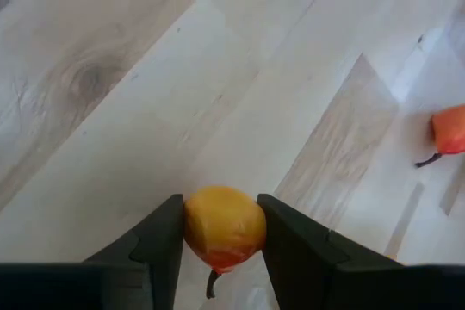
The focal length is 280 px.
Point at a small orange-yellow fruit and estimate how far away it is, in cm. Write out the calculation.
Location: (223, 226)
Endpoints: (191, 249), (265, 220)
Size in pixels = √((265 - 191)² + (249 - 220)²) = 79 px
Actual size ≈ 2.6 cm
Depth = focal length × actual size / size in pixels = 280 × 2.6 / 79 = 9.2 cm
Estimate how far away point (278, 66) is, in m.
0.141
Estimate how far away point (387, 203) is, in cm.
17.2
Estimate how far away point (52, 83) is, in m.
0.102
